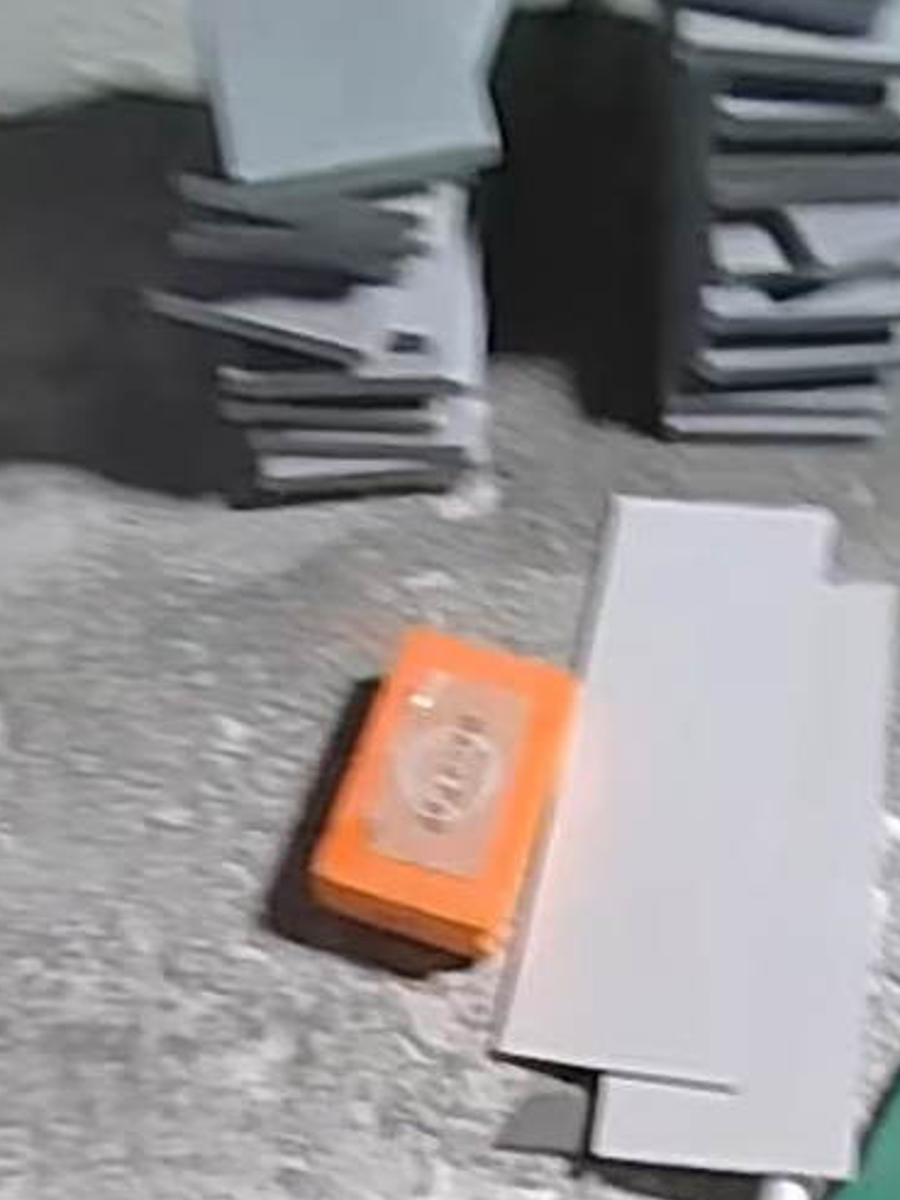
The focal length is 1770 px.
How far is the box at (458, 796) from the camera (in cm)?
56.9
